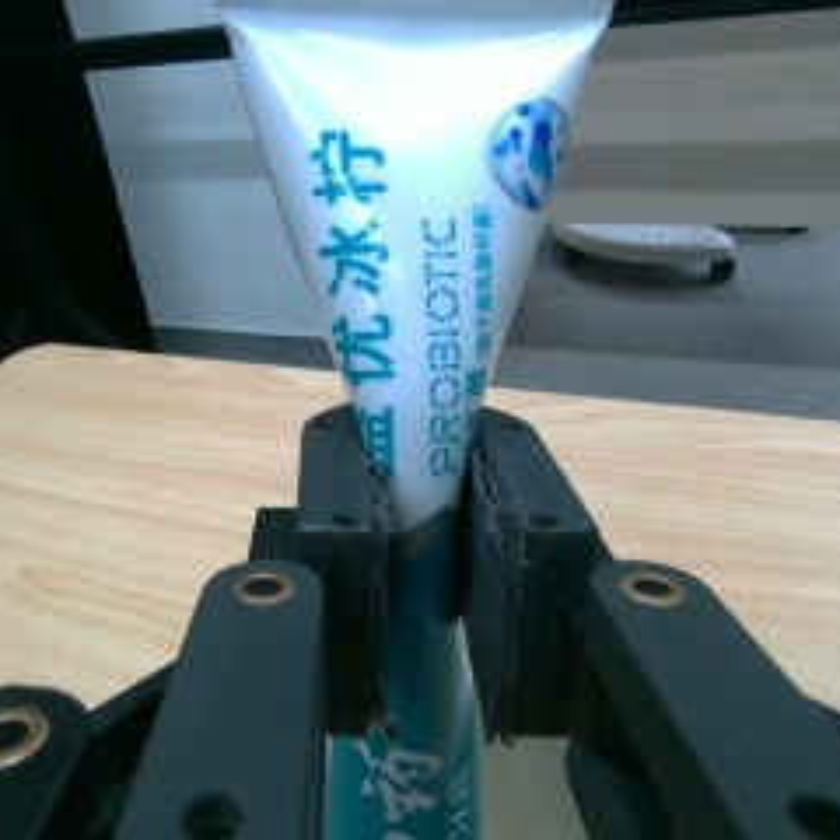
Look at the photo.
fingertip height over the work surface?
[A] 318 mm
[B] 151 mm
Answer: [B] 151 mm
